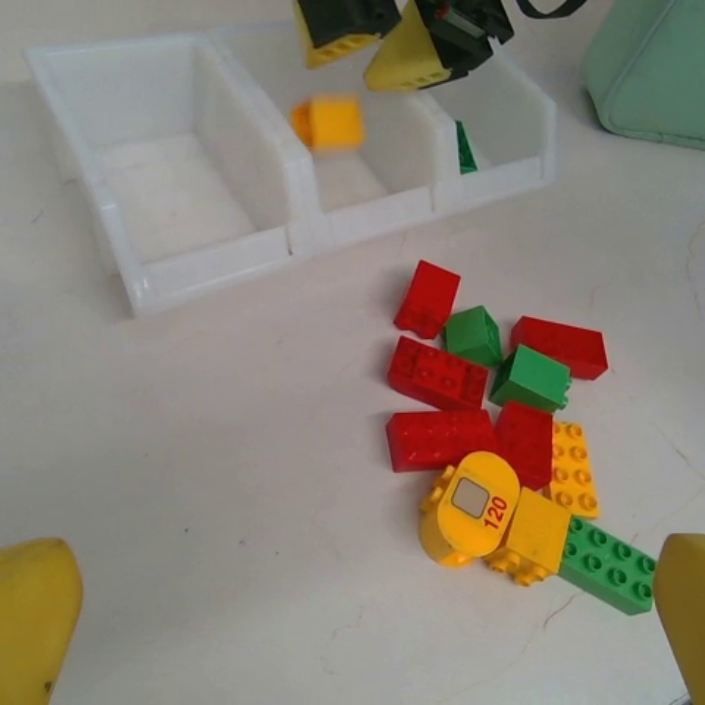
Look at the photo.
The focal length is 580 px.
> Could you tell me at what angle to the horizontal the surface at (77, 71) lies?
Roughly 85 deg
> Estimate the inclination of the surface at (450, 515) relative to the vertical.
Roughly 86 deg
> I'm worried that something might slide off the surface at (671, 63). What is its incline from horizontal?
Roughly 90 deg
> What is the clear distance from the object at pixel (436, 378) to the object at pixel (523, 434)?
Roughly 1.3 cm
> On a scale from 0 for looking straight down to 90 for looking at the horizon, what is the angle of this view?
Roughly 34 deg
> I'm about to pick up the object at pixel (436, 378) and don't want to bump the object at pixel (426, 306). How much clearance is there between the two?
Roughly 1.9 cm
